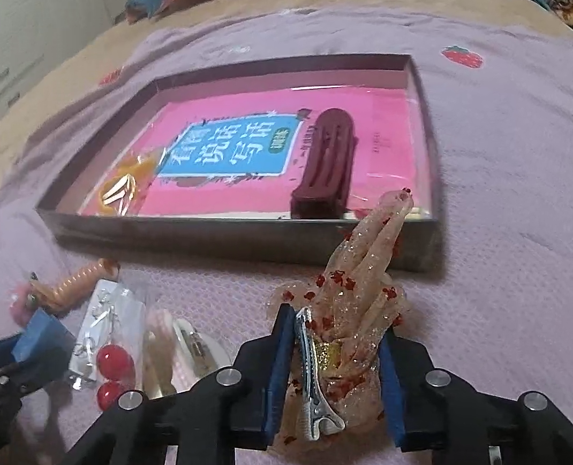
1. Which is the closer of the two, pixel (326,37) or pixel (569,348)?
pixel (569,348)
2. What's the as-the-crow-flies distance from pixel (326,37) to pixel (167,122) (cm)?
26.3
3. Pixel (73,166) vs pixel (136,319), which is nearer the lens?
pixel (136,319)
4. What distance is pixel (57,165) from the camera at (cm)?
35.2
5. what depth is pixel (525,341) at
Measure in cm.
12.4
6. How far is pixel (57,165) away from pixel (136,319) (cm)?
34.4
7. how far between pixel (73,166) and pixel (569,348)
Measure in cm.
40.1
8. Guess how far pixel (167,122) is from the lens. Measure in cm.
33.9
